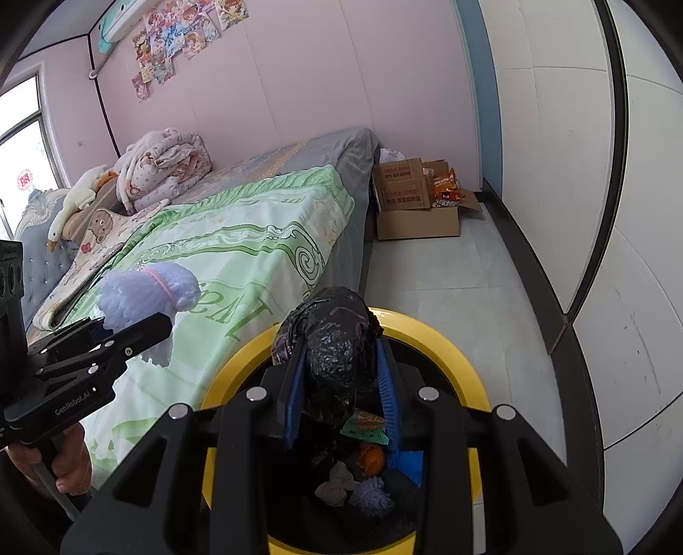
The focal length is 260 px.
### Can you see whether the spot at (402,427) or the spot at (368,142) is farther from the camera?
The spot at (368,142), it's more distant.

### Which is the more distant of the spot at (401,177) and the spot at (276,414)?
The farther one is the spot at (401,177).

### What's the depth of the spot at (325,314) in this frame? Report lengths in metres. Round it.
It's 0.12 m away.

